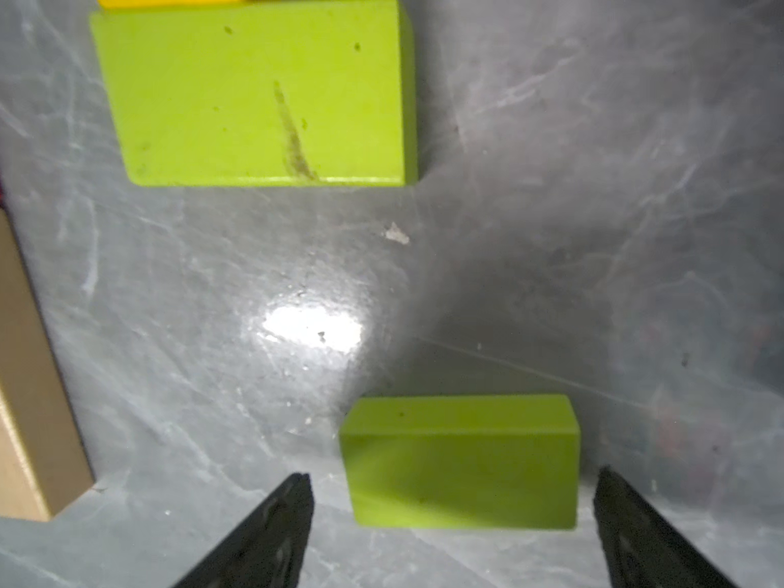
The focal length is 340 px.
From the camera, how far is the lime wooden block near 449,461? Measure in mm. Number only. 84
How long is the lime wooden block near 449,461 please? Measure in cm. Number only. 5.8
